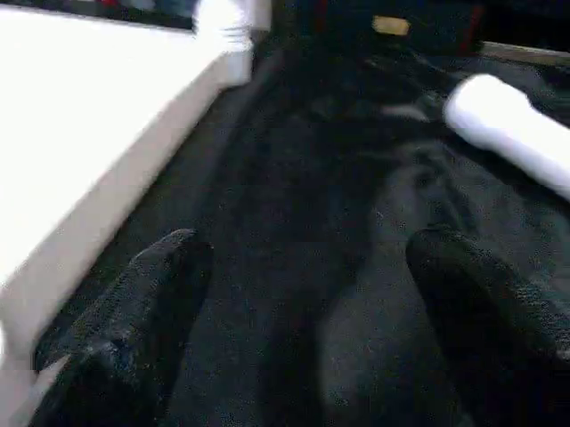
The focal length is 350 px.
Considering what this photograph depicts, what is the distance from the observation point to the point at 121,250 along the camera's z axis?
0.609 feet

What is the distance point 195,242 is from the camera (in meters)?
0.09

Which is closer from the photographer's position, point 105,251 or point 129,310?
point 129,310

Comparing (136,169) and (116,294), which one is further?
(136,169)

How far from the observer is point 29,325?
14.0cm

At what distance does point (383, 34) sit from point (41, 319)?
55.5 centimetres

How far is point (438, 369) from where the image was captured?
15.2 centimetres

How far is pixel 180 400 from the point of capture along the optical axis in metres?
0.13

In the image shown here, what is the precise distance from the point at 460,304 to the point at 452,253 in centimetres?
1.2

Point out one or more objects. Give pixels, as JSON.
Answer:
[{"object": "loose leg", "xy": [512, 124]}]

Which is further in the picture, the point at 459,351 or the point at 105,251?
the point at 105,251

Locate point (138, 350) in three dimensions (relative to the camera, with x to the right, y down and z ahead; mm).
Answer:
(-26, 24, 62)

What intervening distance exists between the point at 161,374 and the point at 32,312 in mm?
103

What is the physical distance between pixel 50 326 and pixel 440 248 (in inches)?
6.23

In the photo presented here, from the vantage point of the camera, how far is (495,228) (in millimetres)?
222

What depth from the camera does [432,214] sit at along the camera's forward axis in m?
0.23

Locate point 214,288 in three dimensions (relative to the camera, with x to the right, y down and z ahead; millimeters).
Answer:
(-35, 36, 174)

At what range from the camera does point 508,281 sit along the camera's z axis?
6.9cm
